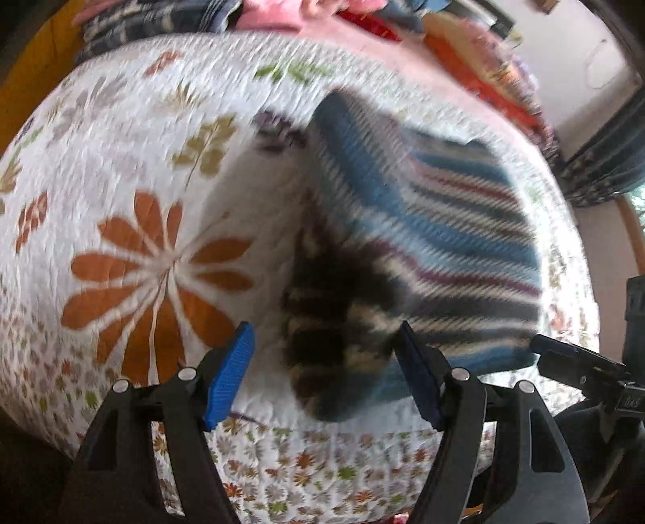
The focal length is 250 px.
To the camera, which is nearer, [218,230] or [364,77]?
[218,230]

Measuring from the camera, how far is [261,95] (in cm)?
25.9

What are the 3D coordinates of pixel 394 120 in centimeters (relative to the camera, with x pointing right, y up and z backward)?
(6.9, 14.2, -20.7)

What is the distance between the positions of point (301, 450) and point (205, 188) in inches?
8.63

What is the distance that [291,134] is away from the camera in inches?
9.50

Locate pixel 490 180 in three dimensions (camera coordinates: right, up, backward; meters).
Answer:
(0.172, 0.088, -0.204)

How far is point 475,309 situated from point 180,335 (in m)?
0.213

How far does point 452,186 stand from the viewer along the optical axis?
0.636 ft

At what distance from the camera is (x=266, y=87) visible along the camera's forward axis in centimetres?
26.9

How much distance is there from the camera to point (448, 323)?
151mm

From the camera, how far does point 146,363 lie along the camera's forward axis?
0.131 metres

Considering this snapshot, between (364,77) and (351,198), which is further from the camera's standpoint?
(364,77)

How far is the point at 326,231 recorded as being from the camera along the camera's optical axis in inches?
4.59

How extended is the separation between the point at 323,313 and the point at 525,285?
19.5 centimetres

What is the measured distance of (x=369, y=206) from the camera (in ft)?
0.383

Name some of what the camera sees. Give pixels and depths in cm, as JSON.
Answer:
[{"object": "small knit garment", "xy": [435, 226], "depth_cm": 16.5}, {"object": "floral quilt", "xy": [133, 169], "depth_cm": 17.3}]

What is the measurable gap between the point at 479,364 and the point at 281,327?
15.8cm
